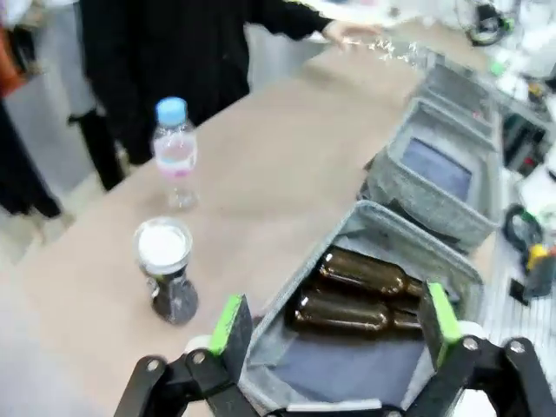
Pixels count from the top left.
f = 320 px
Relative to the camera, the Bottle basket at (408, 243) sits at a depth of 40.9 cm.
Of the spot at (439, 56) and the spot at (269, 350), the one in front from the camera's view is the spot at (269, 350).
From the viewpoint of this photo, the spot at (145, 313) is 35.1 cm away.
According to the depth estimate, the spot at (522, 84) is 131.9 cm from the camera.
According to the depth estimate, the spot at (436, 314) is 10.6 cm from the camera.
